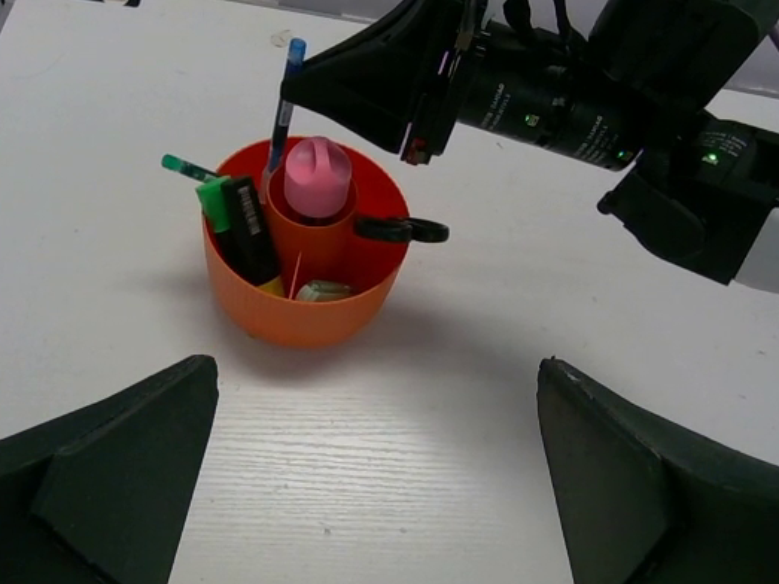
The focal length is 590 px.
The fingertips would draw level with the green cap near [209, 192] after a forward move of 22 centimetres.
The straight-line distance between the gripper tips and the pink-capped glue stick is 24 centimetres.
Laterally, the round orange organiser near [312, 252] lies away from the gripper tips by 5 centimetres to the left.
The off-center distance of the green cap near [209, 192] from the gripper centerline is 12 centimetres to the left.
